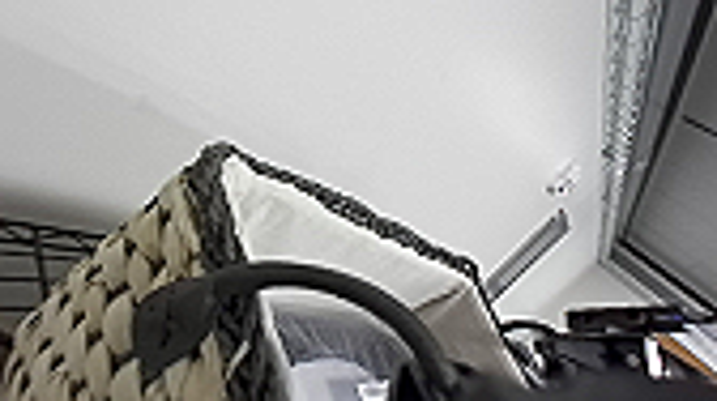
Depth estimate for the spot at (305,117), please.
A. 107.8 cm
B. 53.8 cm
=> B. 53.8 cm
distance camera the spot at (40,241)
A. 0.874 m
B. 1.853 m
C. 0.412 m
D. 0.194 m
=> C. 0.412 m
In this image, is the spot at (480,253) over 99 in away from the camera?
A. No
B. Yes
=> A. No
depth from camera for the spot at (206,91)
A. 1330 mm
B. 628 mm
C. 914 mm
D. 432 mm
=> D. 432 mm
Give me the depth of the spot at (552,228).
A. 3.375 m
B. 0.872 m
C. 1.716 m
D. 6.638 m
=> C. 1.716 m
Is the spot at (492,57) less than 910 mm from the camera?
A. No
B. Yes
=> B. Yes
